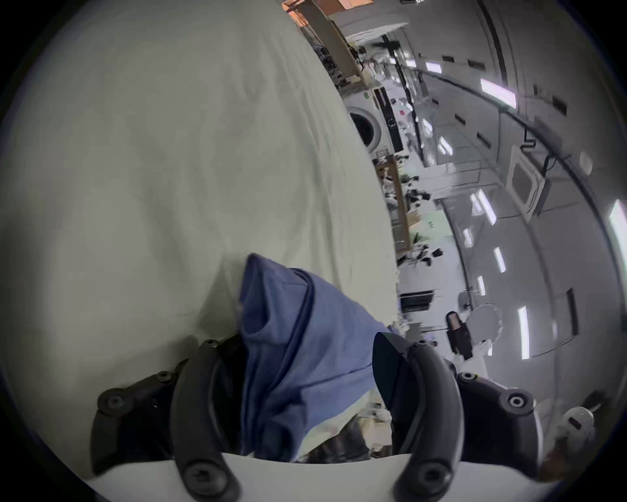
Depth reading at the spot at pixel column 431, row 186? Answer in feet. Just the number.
18.5
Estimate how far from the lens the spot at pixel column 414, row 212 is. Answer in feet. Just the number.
8.3
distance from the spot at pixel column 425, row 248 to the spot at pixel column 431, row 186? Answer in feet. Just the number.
11.1
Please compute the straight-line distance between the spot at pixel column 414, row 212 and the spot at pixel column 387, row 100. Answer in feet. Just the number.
6.4
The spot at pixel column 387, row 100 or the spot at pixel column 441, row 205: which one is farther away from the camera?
spot at pixel column 441, row 205
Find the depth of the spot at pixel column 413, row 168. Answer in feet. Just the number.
19.3
